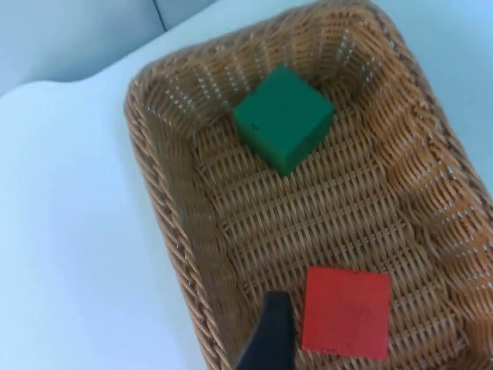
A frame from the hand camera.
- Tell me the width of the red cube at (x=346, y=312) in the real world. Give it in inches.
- 2.0 in
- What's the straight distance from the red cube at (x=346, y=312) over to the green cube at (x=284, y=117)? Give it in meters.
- 0.131 m
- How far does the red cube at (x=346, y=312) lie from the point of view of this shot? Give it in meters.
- 0.280 m
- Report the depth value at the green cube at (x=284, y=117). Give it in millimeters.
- 317 mm
